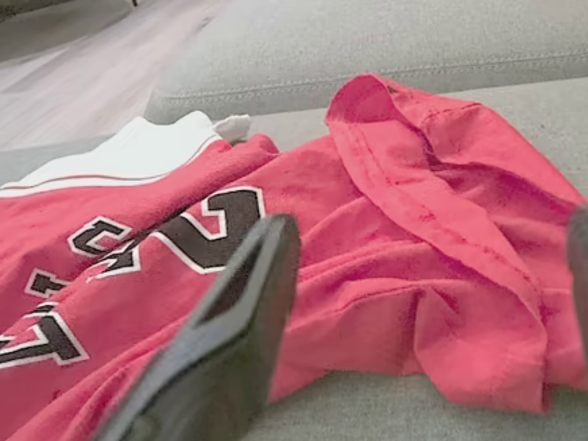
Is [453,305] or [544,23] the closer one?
[453,305]

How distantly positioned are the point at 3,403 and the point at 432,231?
175mm

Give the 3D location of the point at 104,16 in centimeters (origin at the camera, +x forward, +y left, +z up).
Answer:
(254.2, 68.9, 75.1)

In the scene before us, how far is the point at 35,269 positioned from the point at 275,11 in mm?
523

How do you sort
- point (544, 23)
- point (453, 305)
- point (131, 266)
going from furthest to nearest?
1. point (544, 23)
2. point (131, 266)
3. point (453, 305)

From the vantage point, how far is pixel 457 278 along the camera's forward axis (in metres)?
0.254

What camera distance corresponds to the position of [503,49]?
61.7 centimetres

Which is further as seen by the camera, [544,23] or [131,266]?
[544,23]

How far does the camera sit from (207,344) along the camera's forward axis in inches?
3.39

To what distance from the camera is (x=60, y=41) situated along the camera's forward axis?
2390 mm

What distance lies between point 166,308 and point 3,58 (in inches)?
90.70

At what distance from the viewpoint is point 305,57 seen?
2.251 ft

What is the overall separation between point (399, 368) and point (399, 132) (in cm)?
14.3

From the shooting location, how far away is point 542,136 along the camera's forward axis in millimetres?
377

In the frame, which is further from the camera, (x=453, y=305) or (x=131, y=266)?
(x=131, y=266)

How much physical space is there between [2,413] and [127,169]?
199 millimetres

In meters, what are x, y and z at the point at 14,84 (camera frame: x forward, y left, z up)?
(2.073, 0.799, 0.401)

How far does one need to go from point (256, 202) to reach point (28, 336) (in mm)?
106

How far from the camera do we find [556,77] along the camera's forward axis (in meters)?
0.603

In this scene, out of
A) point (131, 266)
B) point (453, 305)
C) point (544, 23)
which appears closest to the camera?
point (453, 305)

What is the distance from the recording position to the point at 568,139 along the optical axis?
1.205ft

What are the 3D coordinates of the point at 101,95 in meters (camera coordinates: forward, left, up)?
(1.819, 0.488, 0.328)

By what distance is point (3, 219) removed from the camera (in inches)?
17.19
